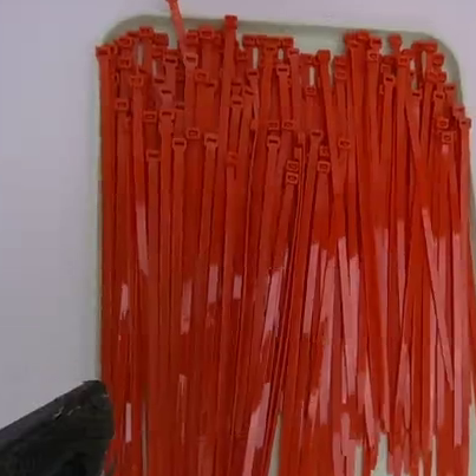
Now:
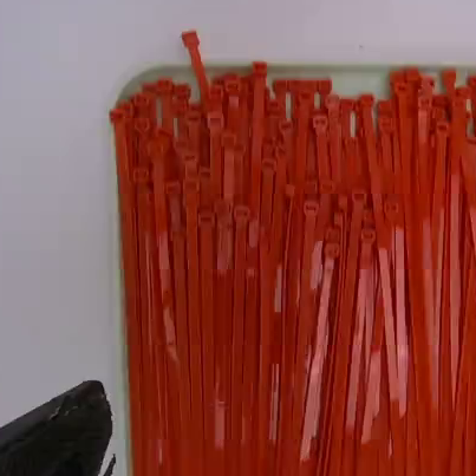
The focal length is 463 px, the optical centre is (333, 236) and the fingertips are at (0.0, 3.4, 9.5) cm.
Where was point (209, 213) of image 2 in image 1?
[182, 139]
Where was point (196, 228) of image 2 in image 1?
[170, 151]
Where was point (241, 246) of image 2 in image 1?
[210, 168]
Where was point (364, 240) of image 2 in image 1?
[320, 170]
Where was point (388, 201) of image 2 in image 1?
[342, 138]
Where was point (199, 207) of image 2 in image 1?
[173, 133]
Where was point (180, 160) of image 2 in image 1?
[157, 93]
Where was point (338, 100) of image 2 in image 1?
[298, 54]
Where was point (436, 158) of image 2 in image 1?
[384, 104]
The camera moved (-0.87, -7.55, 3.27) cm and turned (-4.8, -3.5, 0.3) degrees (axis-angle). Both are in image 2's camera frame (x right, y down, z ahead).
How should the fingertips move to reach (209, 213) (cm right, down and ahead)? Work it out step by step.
In image 1: (182, 139)
Lens distortion: small
Without the rotation = (182, 139) rotated by (4.8, 3.5, -0.3) degrees = (209, 101)
Disparity in y = 101 - 213 = -112 px
Pixels from centre = 101 - 236 = -135 px
Depth = (focal length * move down - pixels from centre * move ahead) / disparity = (463 * (-7.55) - (-135) * 3.27) / (-112) = (-3495.65 - (-441.45)) / (-112) = -3054.2 / (-112) = 27.3 cm
Right of the camera = (x - centre x) * depth / focal length = (209 - 333) * 27.3 / 463 = -7.3 cm
Down from the camera = (y - centre y) * depth / focal length = (213 - 236) * 27.3 / 463 = -1.4 cm
From the fingertips = (right, down, depth) - fingertips = (-7.3, -1.4, 27.3) - (0.0, 3.4, 9.5) = (-7.3, -4.8, 17.8) cm
Would the fingertips close on that exact spot? no
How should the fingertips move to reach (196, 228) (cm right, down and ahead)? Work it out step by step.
In image 1: (170, 151)
Lens distortion: small
Without the rotation = (170, 151) rotated by (4.8, 3.5, -0.3) degrees = (198, 113)
Disparity in y = 113 - 228 = -115 px
Pixels from centre = 113 - 236 = -123 px
Depth = (focal length * move down - pixels from centre * move ahead) / disparity = (463 * (-7.55) - (-123) * 3.27) / (-115) = (-3495.65 - (-402.21)) / (-115) = -3093.44 / (-115) = 26.9 cm
Right of the camera = (x - centre x) * depth / focal length = (196 - 333) * 26.9 / 463 = -8.0 cm
Down from the camera = (y - centre y) * depth / focal length = (228 - 236) * 26.9 / 463 = -0.5 cm
From the fingertips = (right, down, depth) - fingertips = (-8.0, -0.5, 26.9) - (0.0, 3.4, 9.5) = (-8.0, -3.9, 17.4) cm
Would the fingertips close on that exact spot? no
